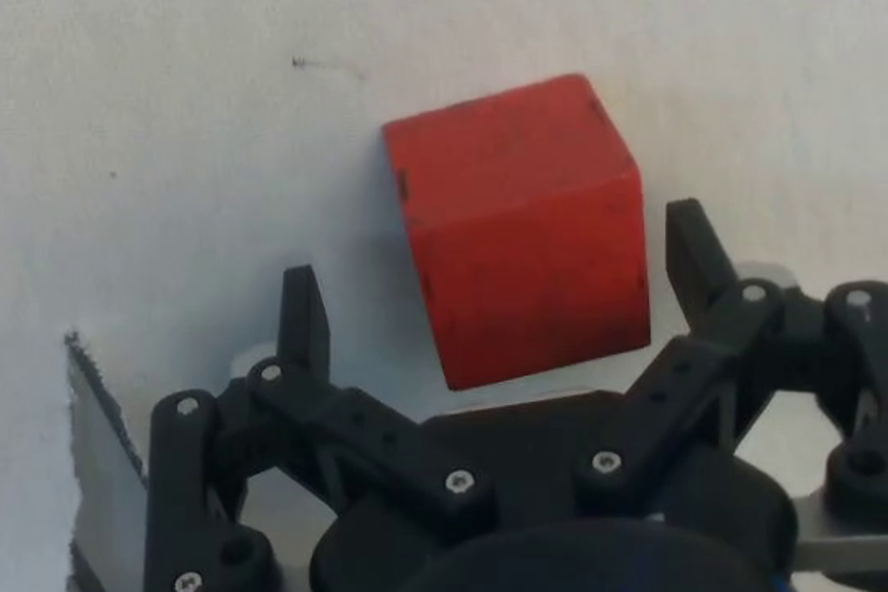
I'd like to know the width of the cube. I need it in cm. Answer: 4.8 cm
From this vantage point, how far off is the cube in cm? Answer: 20.5 cm
